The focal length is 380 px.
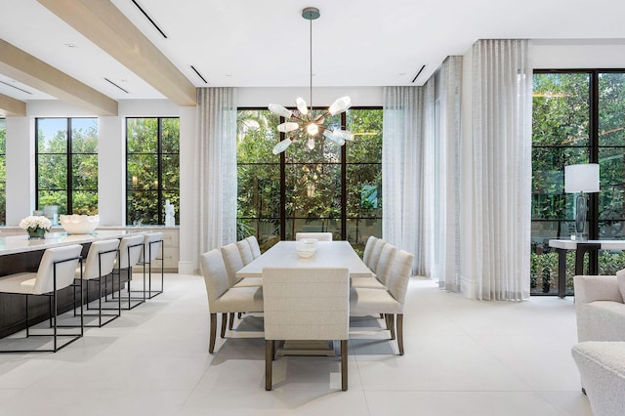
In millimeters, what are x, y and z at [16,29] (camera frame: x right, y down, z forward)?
(-3366, -2024, 4320)

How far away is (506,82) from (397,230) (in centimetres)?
284

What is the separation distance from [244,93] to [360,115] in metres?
2.13

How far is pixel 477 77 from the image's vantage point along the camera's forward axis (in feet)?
15.9

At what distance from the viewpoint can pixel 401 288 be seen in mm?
2980

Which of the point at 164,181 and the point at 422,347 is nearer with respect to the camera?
the point at 422,347

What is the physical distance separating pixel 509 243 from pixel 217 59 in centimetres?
461

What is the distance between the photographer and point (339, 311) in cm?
239

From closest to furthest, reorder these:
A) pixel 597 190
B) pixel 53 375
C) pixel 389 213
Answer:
pixel 53 375 < pixel 597 190 < pixel 389 213

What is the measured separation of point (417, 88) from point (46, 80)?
5.76 m

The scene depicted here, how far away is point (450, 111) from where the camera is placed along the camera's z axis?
5344 millimetres

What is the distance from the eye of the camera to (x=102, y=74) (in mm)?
5844

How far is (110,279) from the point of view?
5.04 metres

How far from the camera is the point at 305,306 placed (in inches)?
93.3

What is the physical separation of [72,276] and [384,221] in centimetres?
473

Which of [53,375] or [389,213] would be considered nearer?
[53,375]

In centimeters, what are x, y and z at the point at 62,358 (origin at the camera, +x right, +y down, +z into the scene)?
(-195, 118, 297)

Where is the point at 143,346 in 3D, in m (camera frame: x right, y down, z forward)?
(-1.45, 1.18, 3.25)

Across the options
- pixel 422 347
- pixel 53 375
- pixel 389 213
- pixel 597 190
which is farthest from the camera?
pixel 389 213

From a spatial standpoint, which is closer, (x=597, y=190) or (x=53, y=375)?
(x=53, y=375)

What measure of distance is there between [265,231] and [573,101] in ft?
17.0

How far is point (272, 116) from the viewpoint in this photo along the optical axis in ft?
22.9

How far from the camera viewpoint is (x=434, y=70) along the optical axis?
586cm
